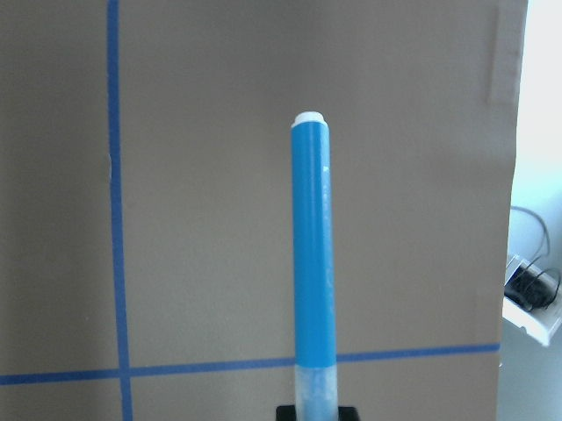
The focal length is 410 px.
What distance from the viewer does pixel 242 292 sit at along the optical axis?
414 millimetres

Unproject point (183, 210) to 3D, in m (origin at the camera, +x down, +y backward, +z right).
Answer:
(0.001, -0.398, -0.095)

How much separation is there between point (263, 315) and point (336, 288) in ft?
0.264

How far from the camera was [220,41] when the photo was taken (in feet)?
1.247

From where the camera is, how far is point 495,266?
1.450 ft

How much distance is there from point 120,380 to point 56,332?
0.256 ft

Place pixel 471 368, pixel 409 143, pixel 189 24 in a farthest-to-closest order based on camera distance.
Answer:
1. pixel 471 368
2. pixel 409 143
3. pixel 189 24

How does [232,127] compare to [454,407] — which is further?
[454,407]

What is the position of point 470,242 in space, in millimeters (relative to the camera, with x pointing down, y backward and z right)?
(36, -435, 203)

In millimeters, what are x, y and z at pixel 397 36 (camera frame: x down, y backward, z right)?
(-170, -398, 114)

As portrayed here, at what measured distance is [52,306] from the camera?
15.33 inches

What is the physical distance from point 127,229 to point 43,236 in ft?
0.254

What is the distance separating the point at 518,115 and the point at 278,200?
267 millimetres

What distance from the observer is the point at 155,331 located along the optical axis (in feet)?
1.331

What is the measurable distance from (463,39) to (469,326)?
0.305 metres

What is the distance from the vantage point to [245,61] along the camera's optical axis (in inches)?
15.17

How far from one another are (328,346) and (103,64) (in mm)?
345

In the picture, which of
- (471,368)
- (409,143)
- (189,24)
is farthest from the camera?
(471,368)

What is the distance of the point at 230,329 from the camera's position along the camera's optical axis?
16.41 inches

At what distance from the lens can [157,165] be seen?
1.279 ft

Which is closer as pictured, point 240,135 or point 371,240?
point 240,135

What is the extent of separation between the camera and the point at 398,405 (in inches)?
17.66

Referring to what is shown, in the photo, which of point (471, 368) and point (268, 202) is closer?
point (268, 202)
